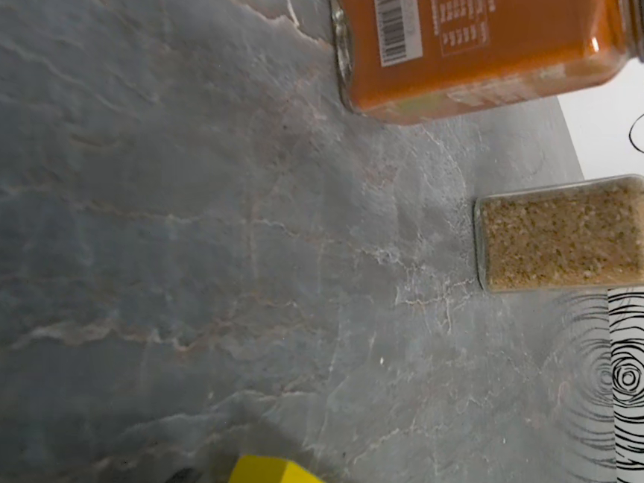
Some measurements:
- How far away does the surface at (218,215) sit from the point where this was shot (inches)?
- About 4.9 in
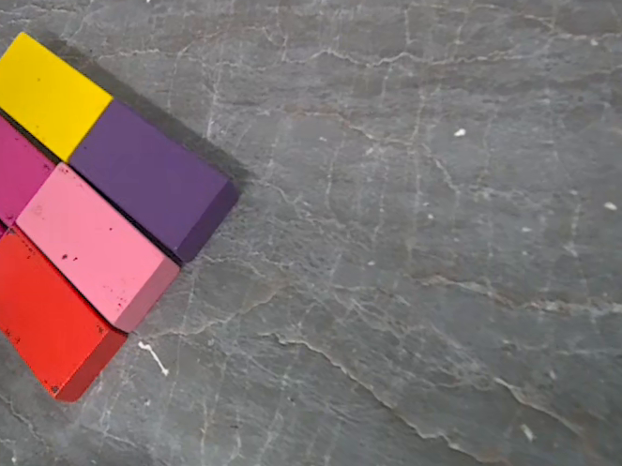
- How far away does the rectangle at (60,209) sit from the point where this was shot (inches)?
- About 8.7 in
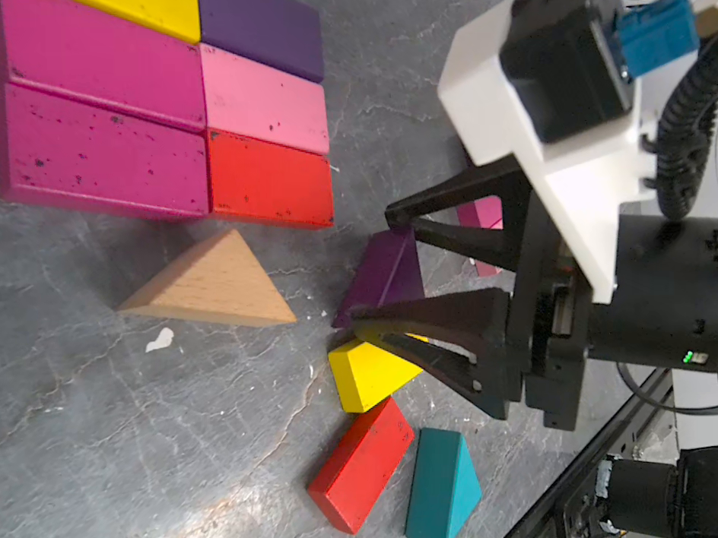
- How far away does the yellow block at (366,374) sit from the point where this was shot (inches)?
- About 9.6 in
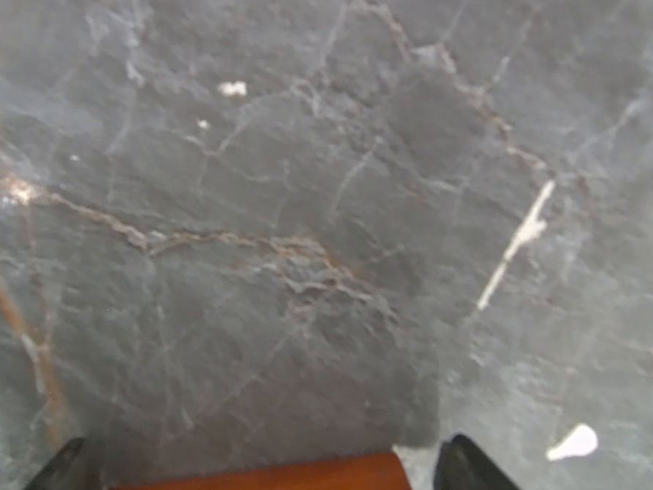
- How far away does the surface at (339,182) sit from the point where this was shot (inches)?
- About 3.5 in
